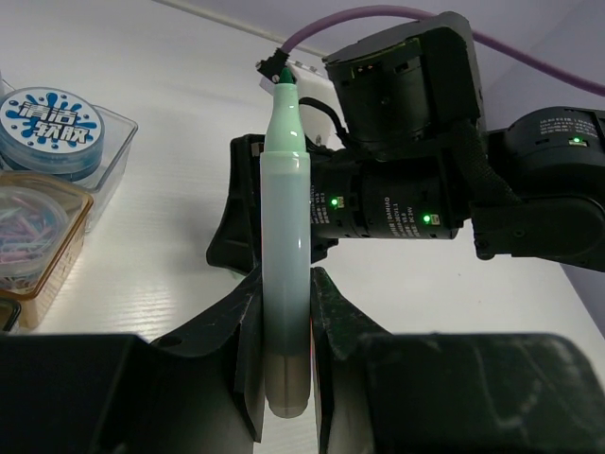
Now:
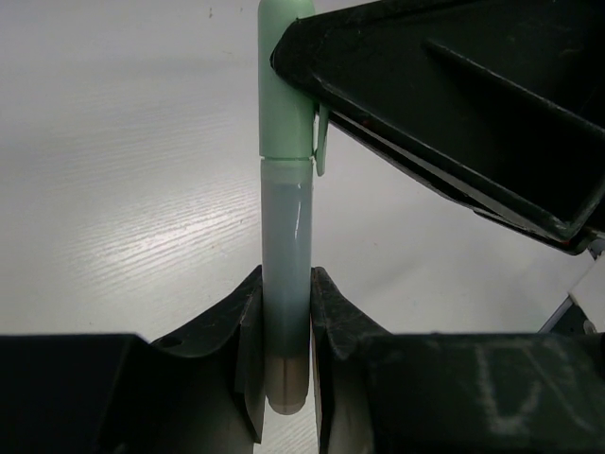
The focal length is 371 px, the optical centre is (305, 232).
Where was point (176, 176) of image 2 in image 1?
hidden
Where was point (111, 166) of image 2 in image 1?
hidden
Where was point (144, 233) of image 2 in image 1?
hidden
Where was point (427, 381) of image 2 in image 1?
on the gripper
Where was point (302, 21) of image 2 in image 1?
moved
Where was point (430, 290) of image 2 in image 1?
hidden
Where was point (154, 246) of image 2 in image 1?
hidden
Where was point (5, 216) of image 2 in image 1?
[162, 235]
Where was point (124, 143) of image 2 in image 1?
hidden
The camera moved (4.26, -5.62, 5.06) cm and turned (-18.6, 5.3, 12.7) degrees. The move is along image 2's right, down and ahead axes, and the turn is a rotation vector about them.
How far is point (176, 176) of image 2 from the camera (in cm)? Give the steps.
In image 1: hidden, so can't triangulate
Estimated depth ≈ 31.8 cm
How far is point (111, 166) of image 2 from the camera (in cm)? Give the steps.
In image 1: hidden, so can't triangulate
Estimated depth ≈ 29.5 cm
